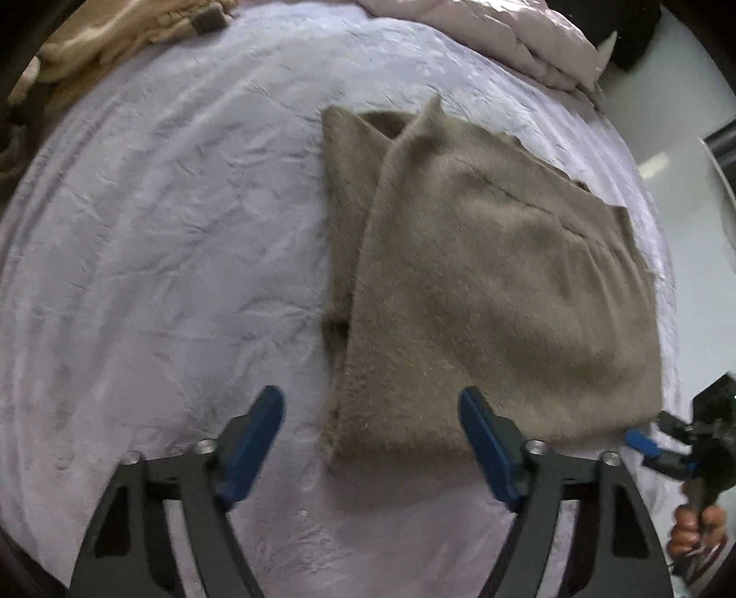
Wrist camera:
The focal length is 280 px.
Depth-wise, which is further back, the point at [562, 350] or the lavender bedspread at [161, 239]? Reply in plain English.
Given the point at [562, 350] and the lavender bedspread at [161, 239], the farther one from the lens is the point at [562, 350].
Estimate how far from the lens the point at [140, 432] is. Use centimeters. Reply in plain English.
From the look of it, the point at [140, 432] is 11.3cm from the camera.
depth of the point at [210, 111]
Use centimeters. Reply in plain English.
In this image, the depth of the point at [210, 111] is roughly 16.5cm.
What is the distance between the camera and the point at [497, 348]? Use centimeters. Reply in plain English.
The estimated depth of the point at [497, 348] from the camera is 15.9cm.
